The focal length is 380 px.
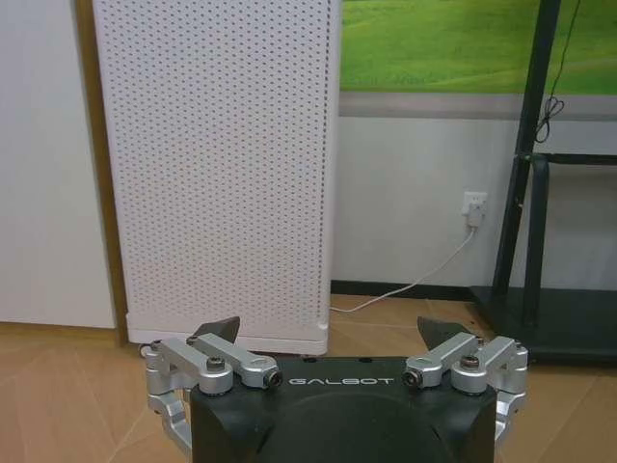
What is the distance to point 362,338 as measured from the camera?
1237mm

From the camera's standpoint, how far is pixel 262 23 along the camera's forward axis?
2.696ft

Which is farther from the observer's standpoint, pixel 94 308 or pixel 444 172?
pixel 444 172

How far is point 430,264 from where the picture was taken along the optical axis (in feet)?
4.897

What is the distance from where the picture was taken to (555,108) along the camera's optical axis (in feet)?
4.266

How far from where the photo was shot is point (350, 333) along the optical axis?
1261 mm

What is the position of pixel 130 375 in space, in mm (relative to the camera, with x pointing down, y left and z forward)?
(377, 488, 1016)

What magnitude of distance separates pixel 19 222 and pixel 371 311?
1142 mm

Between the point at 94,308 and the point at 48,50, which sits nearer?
the point at 48,50

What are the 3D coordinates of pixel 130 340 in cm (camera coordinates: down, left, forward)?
(29.8, 51.3, 107.0)

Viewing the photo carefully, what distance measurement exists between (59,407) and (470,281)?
1393 millimetres

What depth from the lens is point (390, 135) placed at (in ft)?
4.495

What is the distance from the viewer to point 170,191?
940 millimetres

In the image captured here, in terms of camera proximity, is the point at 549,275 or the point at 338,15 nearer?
the point at 338,15

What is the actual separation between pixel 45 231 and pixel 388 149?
1.116 meters

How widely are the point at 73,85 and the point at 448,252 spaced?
4.329 ft

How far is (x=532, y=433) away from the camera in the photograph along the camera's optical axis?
2.827 ft
